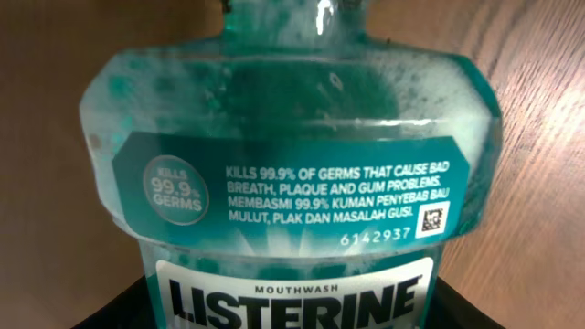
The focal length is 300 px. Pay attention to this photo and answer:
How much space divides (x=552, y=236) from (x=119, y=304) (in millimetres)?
160

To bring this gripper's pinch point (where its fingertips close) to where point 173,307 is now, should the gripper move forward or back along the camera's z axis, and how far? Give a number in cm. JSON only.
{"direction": "back", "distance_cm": 3.5}

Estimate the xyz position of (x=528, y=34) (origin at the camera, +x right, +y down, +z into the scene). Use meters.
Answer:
(0.086, -0.046, 0.105)

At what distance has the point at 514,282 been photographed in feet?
0.429

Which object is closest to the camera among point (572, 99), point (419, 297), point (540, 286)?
point (419, 297)

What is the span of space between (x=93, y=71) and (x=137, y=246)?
0.079 meters

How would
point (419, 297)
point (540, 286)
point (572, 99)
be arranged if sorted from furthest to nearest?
point (540, 286), point (572, 99), point (419, 297)

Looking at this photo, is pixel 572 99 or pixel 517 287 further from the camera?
pixel 517 287

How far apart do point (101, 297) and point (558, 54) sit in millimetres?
223

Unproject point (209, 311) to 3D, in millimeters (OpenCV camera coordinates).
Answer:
(-15, 29, 57)

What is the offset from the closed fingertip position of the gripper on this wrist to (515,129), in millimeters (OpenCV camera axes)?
(88, -48, 19)

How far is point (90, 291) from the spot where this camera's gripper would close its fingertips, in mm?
115

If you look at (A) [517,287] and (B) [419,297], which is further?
(A) [517,287]

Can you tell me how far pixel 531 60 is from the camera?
0.107 metres

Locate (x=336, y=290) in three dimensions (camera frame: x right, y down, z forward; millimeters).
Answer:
(9, 24, 55)

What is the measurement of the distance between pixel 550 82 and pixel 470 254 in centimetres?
7.5

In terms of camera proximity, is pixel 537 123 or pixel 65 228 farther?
pixel 65 228

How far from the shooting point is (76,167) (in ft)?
0.427

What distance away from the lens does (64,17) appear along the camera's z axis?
0.114m

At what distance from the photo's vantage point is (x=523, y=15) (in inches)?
4.08

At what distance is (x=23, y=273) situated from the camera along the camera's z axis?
14.6 centimetres

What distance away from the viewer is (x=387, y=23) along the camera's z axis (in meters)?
0.107

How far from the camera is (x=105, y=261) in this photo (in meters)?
0.141

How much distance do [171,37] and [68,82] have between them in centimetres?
4.9

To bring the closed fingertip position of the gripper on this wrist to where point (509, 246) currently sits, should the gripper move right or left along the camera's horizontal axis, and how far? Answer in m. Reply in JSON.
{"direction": "right", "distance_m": 0.095}

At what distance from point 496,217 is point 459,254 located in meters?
0.022

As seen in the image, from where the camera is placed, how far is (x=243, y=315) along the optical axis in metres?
0.056
